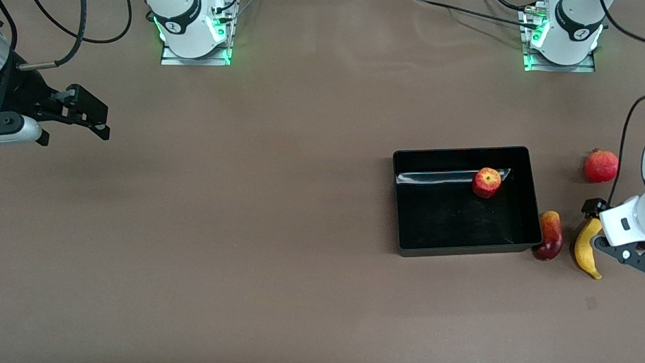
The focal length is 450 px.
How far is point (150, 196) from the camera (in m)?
1.13
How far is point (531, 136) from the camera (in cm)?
118.6
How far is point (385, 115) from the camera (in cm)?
120.7
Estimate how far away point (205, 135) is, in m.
1.19
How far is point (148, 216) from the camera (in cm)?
111.6
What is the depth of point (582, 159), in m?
1.15
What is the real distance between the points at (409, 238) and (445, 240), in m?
0.09
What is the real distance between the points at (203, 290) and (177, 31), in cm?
68.7
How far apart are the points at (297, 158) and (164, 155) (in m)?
0.35
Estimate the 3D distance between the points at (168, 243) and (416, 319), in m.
0.62
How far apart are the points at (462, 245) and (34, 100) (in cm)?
85.7
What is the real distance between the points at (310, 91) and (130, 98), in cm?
49.0
